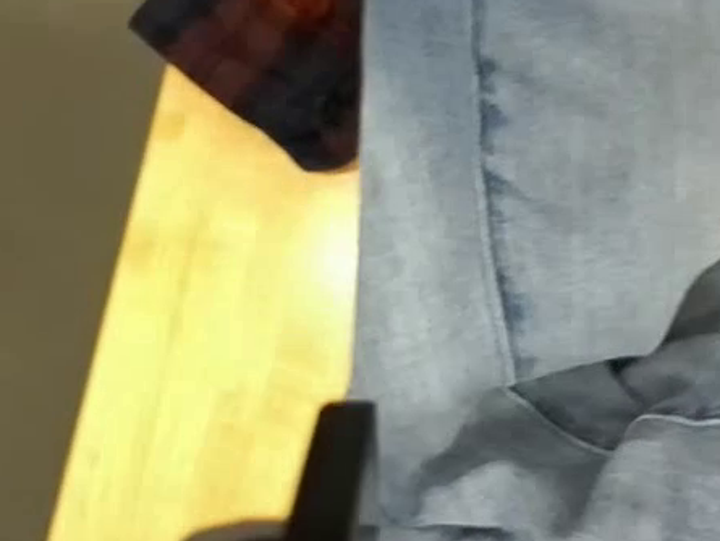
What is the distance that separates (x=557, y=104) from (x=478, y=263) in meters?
0.06

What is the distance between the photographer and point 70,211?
6.385 ft

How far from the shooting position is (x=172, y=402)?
1.880 ft

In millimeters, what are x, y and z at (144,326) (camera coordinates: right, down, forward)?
(-102, 27, 585)

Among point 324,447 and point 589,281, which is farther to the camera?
point 589,281

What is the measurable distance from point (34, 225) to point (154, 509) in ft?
4.85

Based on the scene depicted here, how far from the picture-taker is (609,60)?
0.35 m

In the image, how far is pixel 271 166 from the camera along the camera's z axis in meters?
0.55

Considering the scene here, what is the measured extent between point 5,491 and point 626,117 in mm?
1811

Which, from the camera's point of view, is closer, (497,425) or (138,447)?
(497,425)

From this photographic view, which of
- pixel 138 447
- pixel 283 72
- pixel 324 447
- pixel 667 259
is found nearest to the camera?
pixel 324 447

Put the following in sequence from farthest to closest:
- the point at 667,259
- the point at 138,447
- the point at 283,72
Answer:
the point at 138,447, the point at 283,72, the point at 667,259

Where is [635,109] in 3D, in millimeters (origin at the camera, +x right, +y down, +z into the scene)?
(84, -49, 357)

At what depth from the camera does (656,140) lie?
0.36 metres

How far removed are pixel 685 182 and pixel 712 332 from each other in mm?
75

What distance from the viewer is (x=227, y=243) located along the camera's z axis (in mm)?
560

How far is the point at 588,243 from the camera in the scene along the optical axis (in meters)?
0.38

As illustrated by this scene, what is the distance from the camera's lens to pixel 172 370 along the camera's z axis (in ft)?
1.88

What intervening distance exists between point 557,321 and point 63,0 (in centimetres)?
171.7

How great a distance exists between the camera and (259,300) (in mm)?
549

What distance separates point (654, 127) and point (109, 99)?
163.8 cm

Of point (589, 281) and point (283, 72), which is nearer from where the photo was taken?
point (589, 281)

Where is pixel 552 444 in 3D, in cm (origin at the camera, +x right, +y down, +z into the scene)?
(6.9, 6.2, 41.5)
